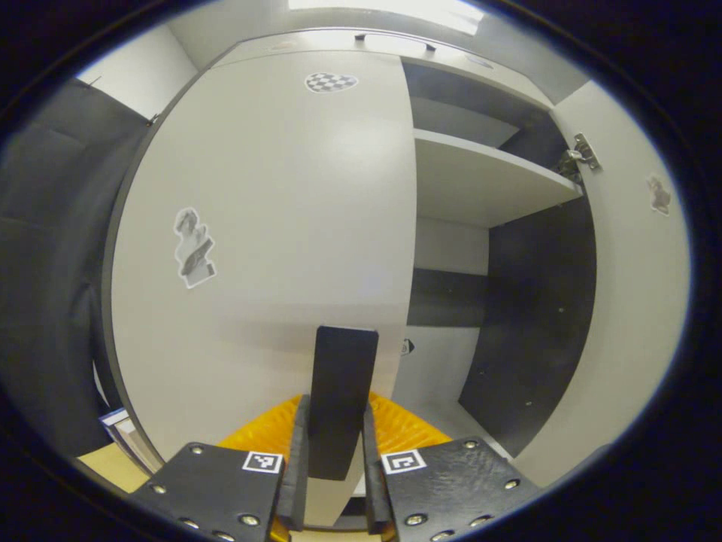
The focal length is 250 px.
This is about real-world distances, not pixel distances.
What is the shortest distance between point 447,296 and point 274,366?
1.324 feet

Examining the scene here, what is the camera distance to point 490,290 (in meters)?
0.46

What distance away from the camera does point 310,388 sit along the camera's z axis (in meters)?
0.16

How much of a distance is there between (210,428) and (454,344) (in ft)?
1.59

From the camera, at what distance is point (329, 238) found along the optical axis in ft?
0.55

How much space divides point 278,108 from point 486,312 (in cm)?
53.4

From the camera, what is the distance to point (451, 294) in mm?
482

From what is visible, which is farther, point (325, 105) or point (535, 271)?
point (535, 271)

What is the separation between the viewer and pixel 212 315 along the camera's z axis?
16.0 centimetres

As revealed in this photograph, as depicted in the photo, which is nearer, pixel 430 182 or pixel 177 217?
pixel 177 217

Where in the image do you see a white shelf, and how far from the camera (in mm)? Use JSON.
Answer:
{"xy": [483, 184], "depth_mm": 299}

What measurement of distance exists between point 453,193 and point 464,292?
24.5cm

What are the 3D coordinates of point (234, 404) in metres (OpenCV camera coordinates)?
(-0.106, 0.134, 0.157)

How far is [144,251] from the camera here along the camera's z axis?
0.516ft

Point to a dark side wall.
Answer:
(535, 316)

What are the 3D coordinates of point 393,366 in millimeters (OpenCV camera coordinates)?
(26, 82, 167)

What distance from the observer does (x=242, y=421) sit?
0.16 m

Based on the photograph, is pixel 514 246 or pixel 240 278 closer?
pixel 240 278

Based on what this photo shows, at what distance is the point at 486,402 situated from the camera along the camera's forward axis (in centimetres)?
37.6
